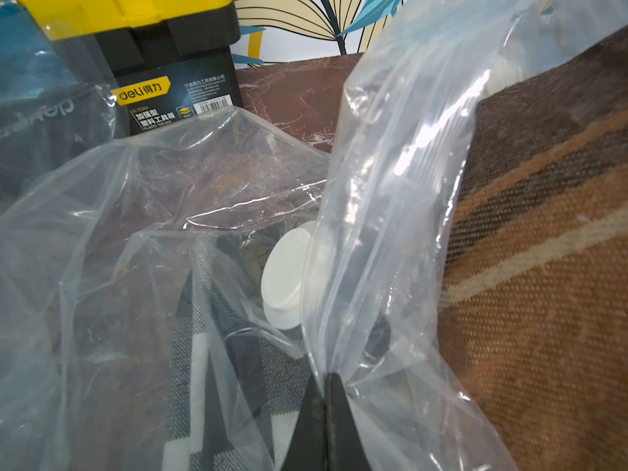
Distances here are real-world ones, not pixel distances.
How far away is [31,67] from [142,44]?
82mm

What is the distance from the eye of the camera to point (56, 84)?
0.230 meters

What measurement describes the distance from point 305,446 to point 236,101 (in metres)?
0.333

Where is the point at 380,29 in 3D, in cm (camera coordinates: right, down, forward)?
(11.3, -32.5, 43.8)

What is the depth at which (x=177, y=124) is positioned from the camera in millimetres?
307

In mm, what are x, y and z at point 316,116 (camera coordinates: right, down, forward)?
(3, -153, 361)

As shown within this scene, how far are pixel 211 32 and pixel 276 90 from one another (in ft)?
0.500

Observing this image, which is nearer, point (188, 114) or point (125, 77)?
point (125, 77)

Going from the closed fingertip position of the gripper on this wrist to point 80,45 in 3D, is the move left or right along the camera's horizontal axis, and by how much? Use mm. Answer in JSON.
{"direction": "left", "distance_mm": 190}

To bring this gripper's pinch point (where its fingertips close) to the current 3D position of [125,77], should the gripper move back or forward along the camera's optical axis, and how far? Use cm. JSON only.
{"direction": "forward", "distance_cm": 15.7}

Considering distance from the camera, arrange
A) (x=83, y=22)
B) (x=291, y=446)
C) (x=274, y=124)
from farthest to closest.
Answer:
(x=274, y=124), (x=83, y=22), (x=291, y=446)

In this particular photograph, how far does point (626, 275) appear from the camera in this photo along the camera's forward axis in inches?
3.01

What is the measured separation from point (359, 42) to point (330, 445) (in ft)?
1.734

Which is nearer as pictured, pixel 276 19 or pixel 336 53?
pixel 276 19

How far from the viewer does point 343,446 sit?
6.4 cm

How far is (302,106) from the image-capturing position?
0.371 meters

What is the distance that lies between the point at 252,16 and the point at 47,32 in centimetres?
26.6

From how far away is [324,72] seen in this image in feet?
1.331

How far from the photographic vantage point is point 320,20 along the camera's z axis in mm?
410

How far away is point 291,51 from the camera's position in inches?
17.12

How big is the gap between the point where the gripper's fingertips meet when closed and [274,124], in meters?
0.324

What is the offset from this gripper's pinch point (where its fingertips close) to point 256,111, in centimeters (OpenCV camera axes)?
(-8.2, -21.1, 27.0)

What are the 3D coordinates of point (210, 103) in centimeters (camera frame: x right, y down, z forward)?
(-11.7, -14.2, 30.4)

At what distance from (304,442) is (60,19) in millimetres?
304

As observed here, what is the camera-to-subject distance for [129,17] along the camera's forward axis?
21.4cm

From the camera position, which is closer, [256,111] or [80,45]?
[80,45]

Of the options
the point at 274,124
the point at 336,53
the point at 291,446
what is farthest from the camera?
the point at 336,53
